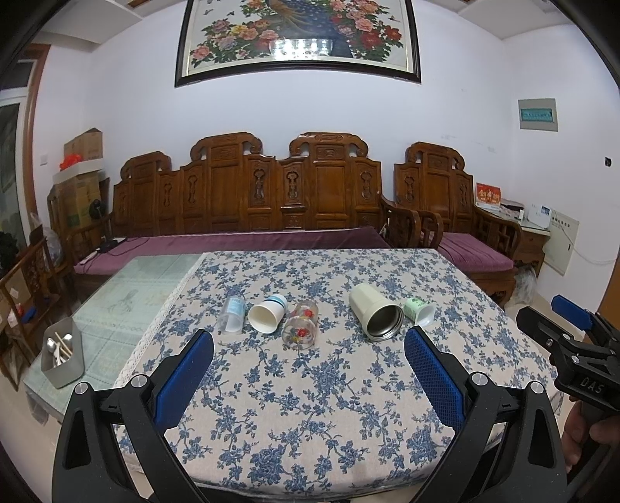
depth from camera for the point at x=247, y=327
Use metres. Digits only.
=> 0.520
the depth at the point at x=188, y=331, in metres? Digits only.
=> 0.495
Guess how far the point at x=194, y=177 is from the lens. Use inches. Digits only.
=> 57.4
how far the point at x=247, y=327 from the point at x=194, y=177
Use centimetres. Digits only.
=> 137.6
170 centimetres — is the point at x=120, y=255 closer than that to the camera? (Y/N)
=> Y.
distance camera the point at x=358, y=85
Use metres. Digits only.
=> 1.283
